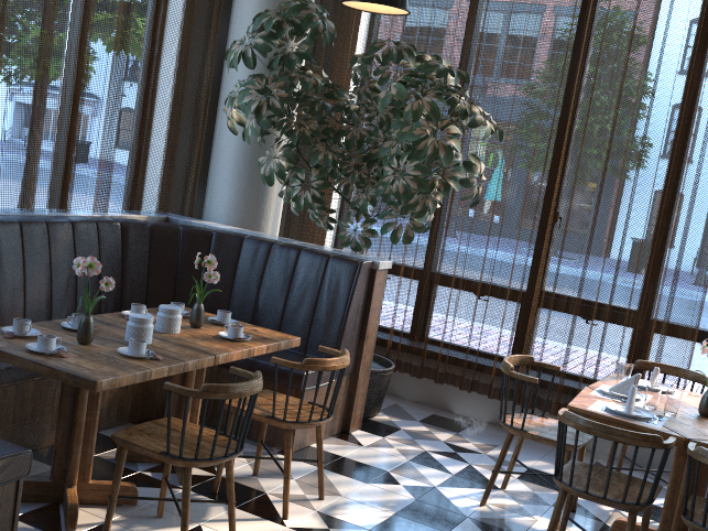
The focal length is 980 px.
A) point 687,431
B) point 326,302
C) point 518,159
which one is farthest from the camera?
point 518,159

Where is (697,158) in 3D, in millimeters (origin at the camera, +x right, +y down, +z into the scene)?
(2200, -687, 6399)

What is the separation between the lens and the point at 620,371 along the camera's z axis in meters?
5.48

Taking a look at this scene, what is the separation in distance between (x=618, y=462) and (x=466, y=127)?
235 cm

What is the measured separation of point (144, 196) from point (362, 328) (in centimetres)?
189

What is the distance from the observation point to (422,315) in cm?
727

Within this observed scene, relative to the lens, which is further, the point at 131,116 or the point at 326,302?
the point at 131,116

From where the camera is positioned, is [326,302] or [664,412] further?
[326,302]

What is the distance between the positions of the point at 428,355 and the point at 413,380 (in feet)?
0.95

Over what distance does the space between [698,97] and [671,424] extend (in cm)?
258

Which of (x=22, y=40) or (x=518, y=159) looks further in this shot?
(x=518, y=159)

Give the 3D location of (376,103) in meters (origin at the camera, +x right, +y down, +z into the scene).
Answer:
(0.15, -1.10, 6.65)

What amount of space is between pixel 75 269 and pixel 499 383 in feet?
12.3

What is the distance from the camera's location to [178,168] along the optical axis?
714cm

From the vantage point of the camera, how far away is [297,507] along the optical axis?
195 inches

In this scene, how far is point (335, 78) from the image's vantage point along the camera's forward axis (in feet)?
24.7

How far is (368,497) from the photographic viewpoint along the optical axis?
527cm

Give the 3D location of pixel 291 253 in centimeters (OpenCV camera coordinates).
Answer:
(-41, -7, 631)

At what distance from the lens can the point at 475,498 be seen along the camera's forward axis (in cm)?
555

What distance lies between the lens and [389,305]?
7.47 metres

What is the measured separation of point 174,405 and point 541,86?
346 cm

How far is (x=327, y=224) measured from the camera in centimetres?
703

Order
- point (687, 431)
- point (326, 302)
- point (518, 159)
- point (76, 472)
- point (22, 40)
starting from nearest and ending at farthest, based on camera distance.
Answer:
point (76, 472) → point (687, 431) → point (22, 40) → point (326, 302) → point (518, 159)
